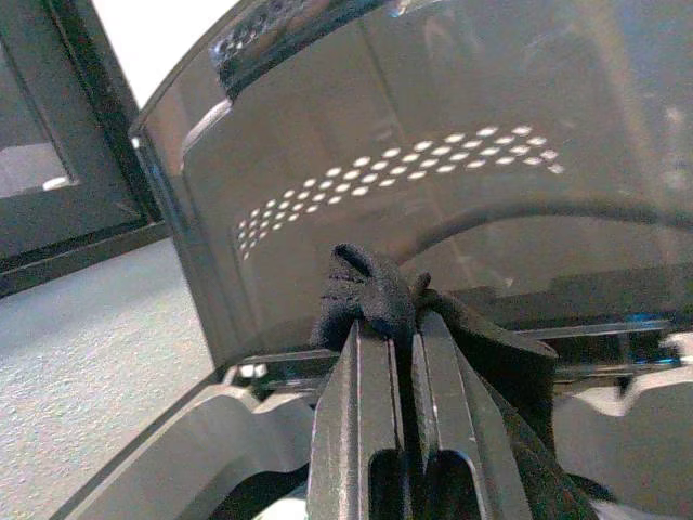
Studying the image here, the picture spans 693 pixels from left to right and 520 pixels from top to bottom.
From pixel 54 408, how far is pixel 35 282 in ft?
0.446

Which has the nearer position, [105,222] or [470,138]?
[470,138]

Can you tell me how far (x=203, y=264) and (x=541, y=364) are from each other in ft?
1.155

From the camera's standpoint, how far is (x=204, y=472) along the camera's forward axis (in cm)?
39.0

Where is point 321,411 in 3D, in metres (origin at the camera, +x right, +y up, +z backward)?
(-0.005, -0.027, -0.077)

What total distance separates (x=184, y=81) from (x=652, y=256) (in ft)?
1.098

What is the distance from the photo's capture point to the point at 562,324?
277 mm

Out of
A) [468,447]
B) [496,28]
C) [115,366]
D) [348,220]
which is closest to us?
[468,447]

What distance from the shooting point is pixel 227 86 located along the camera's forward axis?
0.315m

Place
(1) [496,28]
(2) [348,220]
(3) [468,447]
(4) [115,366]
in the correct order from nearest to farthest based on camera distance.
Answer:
(3) [468,447] < (1) [496,28] < (2) [348,220] < (4) [115,366]

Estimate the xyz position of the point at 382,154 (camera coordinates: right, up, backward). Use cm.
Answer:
(2.5, 6.9, -30.0)

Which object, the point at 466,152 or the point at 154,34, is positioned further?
the point at 154,34

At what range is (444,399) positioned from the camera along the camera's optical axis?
0.241 feet

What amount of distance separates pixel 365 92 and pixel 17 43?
19.00 inches

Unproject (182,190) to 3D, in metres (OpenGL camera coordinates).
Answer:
(-0.146, 0.058, -0.390)

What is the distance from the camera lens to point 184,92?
0.337m

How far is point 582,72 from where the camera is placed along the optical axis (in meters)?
0.226

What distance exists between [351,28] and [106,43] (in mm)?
449

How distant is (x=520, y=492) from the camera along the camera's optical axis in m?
0.064

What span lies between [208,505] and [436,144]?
13.99 inches

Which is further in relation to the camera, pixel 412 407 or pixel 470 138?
pixel 470 138

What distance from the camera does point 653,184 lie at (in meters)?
0.234

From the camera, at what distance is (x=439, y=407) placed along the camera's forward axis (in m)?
0.072
